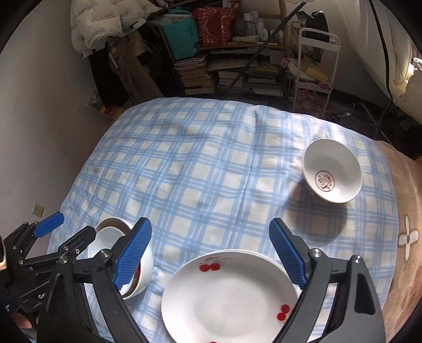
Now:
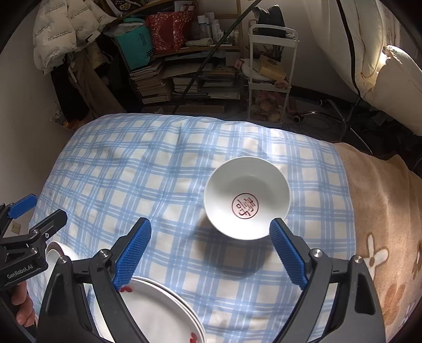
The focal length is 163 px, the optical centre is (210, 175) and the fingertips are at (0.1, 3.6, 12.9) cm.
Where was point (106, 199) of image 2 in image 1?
[185, 172]
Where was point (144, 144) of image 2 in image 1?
[222, 123]
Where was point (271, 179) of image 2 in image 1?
[345, 160]
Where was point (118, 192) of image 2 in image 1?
[201, 165]
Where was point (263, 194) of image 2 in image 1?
[338, 172]
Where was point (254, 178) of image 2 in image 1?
[332, 158]
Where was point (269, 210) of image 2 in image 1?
[343, 185]
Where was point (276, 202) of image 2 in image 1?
[349, 178]
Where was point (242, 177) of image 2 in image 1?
[322, 156]
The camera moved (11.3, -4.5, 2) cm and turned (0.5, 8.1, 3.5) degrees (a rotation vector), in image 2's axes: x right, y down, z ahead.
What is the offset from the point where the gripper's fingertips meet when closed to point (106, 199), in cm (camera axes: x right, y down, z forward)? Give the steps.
Match in image 1: (185, 172)
Lens distortion: too large to triangulate
Estimated depth ~ 26.8 cm
Right of the camera ~ -20.3 cm
Down from the camera ~ 4.7 cm
Offset = (right, down, depth) - fingertips = (-20.3, 4.7, 26.8) - (0.1, 3.6, 12.9) = (-20.4, 1.1, 13.9) cm
Would closing now pinch that exact spot? no
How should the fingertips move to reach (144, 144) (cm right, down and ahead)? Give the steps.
Match in image 1: (222, 123)
Lens distortion: too large to triangulate
Estimated depth ~ 32.8 cm
Right of the camera ~ -14.3 cm
Down from the camera ~ -6.6 cm
Offset = (right, down, depth) - fingertips = (-14.3, -6.6, 32.8) - (0.1, 3.6, 12.9) = (-14.4, -10.2, 19.9) cm
Would closing now pinch that exact spot? no
